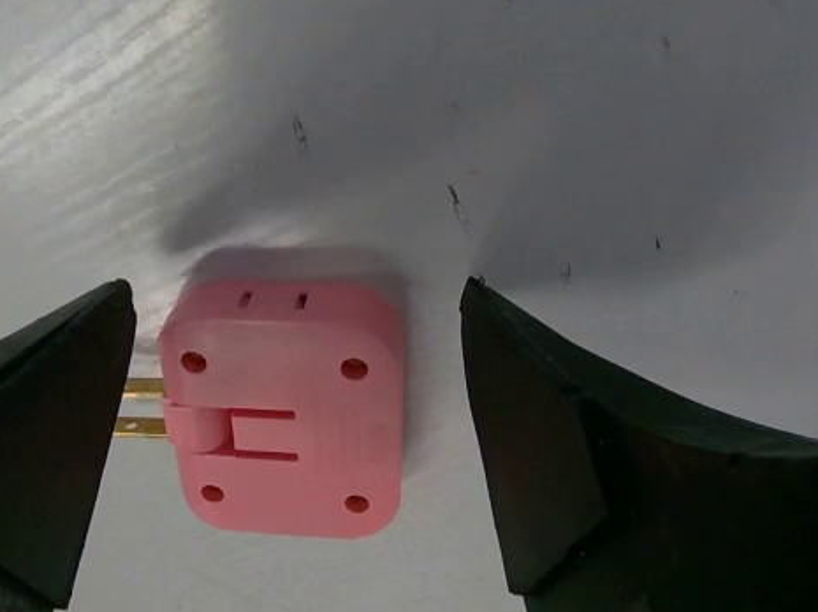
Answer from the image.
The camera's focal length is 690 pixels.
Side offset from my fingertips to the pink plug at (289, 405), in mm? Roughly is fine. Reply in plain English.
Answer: Close to 1 mm left.
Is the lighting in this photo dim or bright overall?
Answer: Dim
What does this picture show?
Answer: A pink plug adapter with brass-coloured prongs lies on a scuffed pale surface between two dark gripper fingers.
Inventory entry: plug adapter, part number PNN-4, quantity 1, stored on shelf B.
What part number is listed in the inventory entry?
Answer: PNN-4
